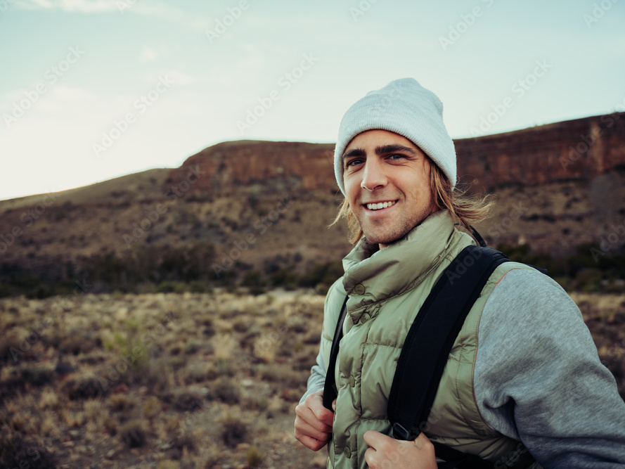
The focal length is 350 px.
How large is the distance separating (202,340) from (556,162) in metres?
48.7

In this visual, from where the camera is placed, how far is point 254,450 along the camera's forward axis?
13.3ft

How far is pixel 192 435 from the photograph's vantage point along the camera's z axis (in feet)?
14.6

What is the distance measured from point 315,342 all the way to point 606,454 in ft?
25.3

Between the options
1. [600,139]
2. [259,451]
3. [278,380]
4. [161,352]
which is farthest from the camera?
[600,139]

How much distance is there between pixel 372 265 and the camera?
1.31 m

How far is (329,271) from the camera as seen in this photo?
76.4 ft

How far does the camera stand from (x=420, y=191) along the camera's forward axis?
4.88ft

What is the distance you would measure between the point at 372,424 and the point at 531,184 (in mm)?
49357

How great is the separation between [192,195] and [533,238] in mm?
42704

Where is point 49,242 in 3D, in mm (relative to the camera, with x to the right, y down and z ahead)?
(-30989, 905, 41278)

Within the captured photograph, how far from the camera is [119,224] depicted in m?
45.4

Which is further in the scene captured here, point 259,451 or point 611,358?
point 611,358

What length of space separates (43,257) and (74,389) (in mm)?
41823

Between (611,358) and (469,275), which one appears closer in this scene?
(469,275)

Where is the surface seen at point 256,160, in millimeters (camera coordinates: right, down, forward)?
(-8352, -11154, 52324)

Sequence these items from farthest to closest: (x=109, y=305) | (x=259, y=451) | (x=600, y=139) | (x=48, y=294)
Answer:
(x=600, y=139)
(x=48, y=294)
(x=109, y=305)
(x=259, y=451)

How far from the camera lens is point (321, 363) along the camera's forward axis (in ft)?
6.27

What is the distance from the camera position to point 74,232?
4335 cm

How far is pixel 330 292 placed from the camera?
190 cm

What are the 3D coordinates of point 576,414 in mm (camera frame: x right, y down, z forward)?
(745, 508, 964)

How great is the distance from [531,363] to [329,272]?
22215 millimetres

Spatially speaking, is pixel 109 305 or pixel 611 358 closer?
pixel 611 358
